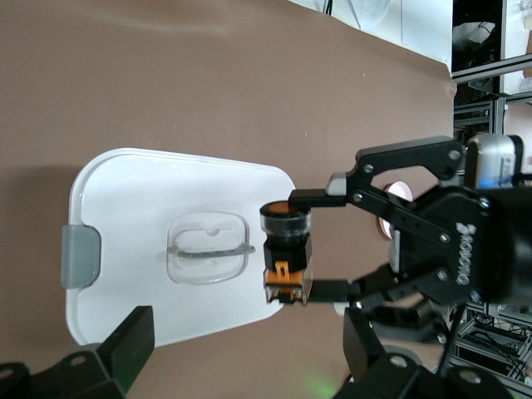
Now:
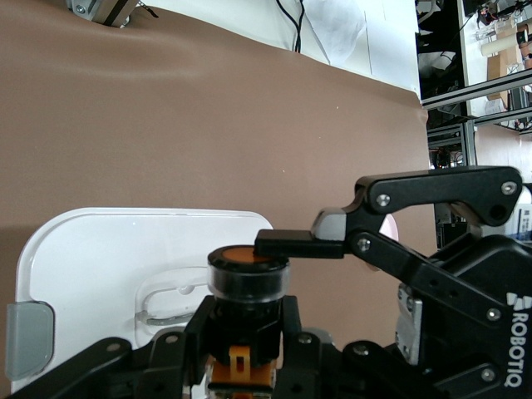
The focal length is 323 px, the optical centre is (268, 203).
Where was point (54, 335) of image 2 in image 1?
[100, 256]
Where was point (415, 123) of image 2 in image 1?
[442, 96]
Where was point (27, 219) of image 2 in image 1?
[71, 160]
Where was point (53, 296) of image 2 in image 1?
[100, 222]
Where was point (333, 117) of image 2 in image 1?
[359, 84]
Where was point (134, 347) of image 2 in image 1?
[165, 276]
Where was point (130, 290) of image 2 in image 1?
[164, 226]
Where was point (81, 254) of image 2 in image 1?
[123, 189]
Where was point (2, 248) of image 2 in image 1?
[50, 184]
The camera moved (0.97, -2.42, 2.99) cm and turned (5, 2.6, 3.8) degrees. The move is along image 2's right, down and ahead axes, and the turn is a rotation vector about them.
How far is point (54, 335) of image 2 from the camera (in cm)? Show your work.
In image 1: (100, 256)
Lens distortion: small
Corrected for the turn = (100, 256) rotated by (-5, -2.6, -3.8) degrees = (82, 299)
Shift in y = 299 - 335 = -36 px
Pixels from centre = 299 - 203 = 96 px
Depth = (focal length * move down - pixels from centre * move ahead) / shift = (323 * (-2.42) - 96 * 2.99) / (-36) = (-781.66 - 287.04) / (-36) = -1068.7 / (-36) = 29.7 cm
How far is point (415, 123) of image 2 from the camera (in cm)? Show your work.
In image 1: (442, 96)
Lens distortion: small
Corrected for the turn = (442, 96) rotated by (-5, -2.6, -3.8) degrees = (413, 118)
Shift in y = 118 - 123 = -5 px, too small to triangulate
Depth ~ 121.3 cm
